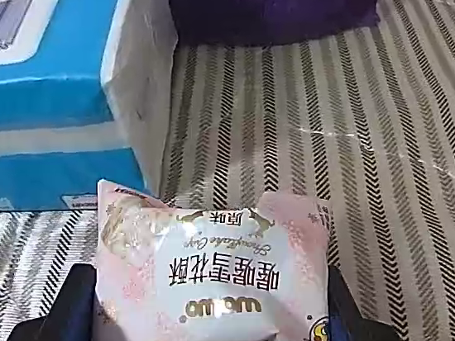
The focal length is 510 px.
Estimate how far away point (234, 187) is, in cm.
15.9
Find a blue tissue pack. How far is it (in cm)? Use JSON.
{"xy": [4, 82], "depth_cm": 12.2}
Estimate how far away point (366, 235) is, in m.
0.141
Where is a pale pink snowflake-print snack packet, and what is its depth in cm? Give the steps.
Location: (197, 287)
Edge pixels: (96, 297), (326, 311)
Size in pixels = √((326 - 96)² + (311 - 297)²) = 230 px
True size ≈ 4.8 cm
Distance = focal length · true size / size in pixels = 510 · 4.8 / 230 = 10.6 cm
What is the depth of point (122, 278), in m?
0.103
